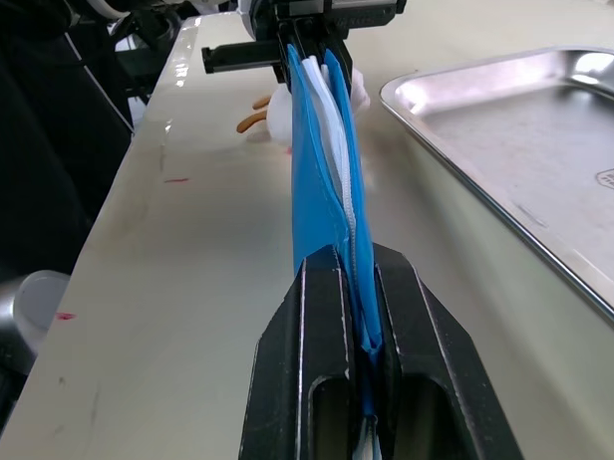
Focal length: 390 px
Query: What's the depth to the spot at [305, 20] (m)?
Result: Around 0.198 m.
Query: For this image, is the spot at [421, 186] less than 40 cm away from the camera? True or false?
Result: True.
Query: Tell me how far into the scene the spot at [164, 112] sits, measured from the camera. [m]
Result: The depth is 0.351 m.
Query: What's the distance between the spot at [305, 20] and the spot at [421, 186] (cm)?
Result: About 10.8 cm.
